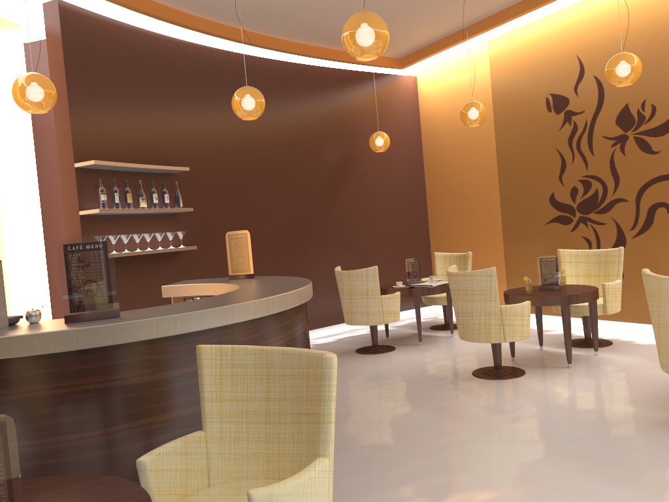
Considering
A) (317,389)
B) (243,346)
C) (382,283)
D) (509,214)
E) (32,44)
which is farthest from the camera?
(382,283)

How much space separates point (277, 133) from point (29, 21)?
3087mm

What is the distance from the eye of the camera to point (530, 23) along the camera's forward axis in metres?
7.42

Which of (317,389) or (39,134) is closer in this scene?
(317,389)

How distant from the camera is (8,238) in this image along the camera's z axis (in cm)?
554

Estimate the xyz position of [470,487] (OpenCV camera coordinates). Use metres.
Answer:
(0.73, 1.27, 3.12)

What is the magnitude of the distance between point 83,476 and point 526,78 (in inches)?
282

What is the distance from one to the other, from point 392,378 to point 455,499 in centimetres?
248

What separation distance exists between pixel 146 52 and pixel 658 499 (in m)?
6.03

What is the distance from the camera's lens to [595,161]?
6.83 m

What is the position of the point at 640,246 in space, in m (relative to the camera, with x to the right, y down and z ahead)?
(3.41, -0.05, 6.46)

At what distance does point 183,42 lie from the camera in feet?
22.0

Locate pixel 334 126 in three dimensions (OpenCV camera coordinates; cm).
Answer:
(0, -180, 839)

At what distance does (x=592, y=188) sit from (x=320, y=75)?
156 inches

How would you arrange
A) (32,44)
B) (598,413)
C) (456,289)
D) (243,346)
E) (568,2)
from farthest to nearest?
(568,2)
(32,44)
(456,289)
(598,413)
(243,346)

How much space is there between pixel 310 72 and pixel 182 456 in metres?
6.75

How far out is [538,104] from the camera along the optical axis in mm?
7428

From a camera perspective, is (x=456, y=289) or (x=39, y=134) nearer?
(x=456, y=289)

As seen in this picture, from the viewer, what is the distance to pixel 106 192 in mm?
5721

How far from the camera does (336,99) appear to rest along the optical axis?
27.7 feet

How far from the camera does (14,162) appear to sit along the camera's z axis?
568 cm

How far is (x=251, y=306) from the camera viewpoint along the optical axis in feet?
10.3

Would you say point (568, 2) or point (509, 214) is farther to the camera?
point (509, 214)
